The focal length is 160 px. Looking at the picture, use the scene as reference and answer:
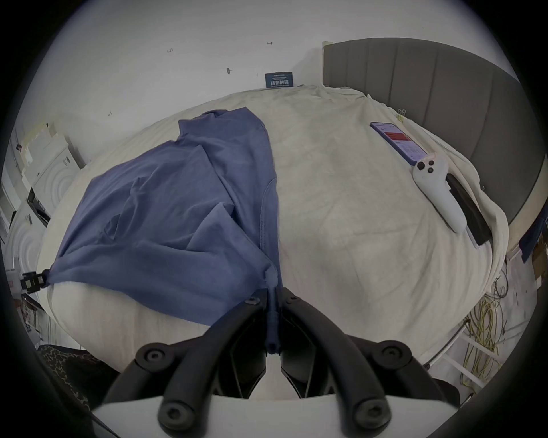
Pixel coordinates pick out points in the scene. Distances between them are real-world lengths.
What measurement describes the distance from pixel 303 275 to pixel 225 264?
2.72 inches

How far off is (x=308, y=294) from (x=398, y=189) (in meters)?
0.188

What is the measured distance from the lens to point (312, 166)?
0.221 meters

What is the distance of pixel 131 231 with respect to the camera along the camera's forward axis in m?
0.165

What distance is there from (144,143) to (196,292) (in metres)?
0.617

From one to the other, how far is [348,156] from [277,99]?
440 millimetres

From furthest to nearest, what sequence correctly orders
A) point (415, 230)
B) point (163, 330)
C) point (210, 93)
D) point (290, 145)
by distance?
point (210, 93), point (290, 145), point (415, 230), point (163, 330)

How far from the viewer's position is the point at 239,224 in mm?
168

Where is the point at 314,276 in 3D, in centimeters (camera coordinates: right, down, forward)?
(3.5, 5.0, 13.4)

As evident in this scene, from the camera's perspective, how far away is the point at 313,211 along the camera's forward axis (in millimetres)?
175

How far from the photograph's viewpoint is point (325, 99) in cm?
43.6

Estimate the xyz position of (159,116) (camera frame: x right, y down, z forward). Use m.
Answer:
(-0.798, -0.721, 0.792)

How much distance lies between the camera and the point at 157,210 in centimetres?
18.8

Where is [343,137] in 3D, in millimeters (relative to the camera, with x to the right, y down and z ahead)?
(132, -156, 265)

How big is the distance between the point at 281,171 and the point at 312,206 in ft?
0.244

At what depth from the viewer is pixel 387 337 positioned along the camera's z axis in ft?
0.303

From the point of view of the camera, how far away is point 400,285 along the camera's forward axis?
4.53 inches

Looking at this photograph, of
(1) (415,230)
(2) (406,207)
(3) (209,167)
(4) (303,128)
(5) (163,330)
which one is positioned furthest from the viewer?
(4) (303,128)

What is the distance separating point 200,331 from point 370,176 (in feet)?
0.893

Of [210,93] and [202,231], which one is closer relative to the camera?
[202,231]

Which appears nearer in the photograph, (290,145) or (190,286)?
(190,286)

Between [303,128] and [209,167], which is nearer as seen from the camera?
[209,167]

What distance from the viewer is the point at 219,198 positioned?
18.6cm
